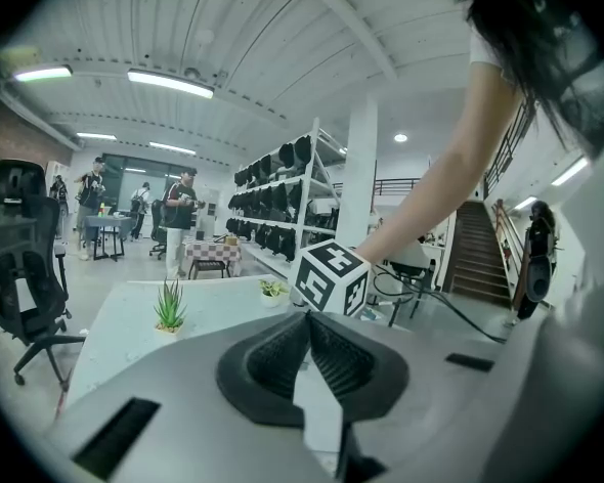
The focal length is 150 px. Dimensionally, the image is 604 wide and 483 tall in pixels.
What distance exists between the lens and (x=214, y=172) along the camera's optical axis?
14.152ft

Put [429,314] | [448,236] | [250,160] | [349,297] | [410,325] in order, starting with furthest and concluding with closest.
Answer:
[250,160] → [448,236] → [429,314] → [410,325] → [349,297]

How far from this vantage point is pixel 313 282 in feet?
0.57

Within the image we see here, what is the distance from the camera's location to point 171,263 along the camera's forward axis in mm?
1812

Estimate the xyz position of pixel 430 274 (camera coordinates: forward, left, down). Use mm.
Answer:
(2373, -2398, 652)

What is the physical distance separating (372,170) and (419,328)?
1651 millimetres

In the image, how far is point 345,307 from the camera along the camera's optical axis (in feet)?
0.52

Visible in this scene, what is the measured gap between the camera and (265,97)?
1.83 m

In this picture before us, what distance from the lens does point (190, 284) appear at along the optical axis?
0.48 m

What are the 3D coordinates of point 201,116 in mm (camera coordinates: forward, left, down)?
(2236, 2054, -2501)

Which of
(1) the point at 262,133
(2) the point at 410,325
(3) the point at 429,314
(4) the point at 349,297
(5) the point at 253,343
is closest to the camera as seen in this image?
(5) the point at 253,343

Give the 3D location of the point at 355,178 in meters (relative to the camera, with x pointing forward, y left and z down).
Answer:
(1.409, -0.533, -0.623)

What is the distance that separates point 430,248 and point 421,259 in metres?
1.67

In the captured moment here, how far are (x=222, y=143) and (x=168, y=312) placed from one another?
182.97 inches

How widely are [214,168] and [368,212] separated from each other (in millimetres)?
4920

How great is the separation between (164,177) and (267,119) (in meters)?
4.02

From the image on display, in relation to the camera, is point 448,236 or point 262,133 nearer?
point 448,236

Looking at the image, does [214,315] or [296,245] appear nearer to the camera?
[214,315]

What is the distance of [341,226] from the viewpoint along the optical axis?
150.4 cm

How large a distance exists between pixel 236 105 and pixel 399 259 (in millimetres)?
3019

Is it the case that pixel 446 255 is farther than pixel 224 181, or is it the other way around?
pixel 224 181

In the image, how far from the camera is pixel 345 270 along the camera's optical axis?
0.538 feet

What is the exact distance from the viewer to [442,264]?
84.06 inches
